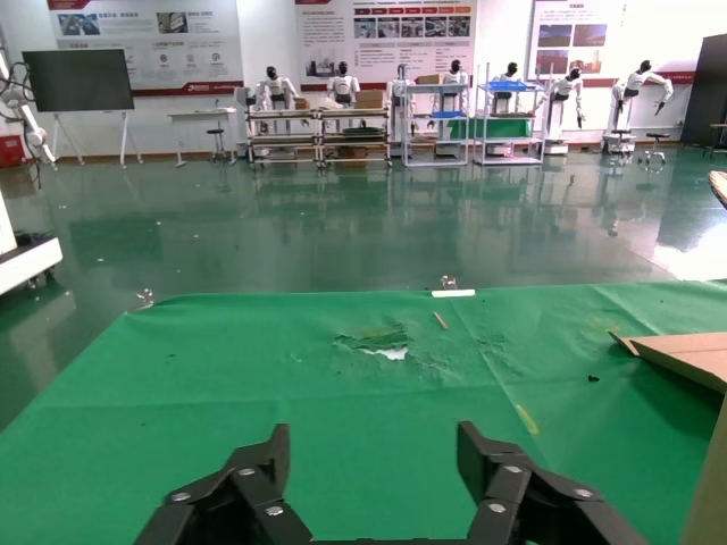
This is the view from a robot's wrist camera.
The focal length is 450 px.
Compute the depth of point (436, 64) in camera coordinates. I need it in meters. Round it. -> 5.5
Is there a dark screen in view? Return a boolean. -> True
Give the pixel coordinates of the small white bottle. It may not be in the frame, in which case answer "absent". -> absent
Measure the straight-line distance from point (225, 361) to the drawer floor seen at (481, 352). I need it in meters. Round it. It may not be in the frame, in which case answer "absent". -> absent
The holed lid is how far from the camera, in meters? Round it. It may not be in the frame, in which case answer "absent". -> absent
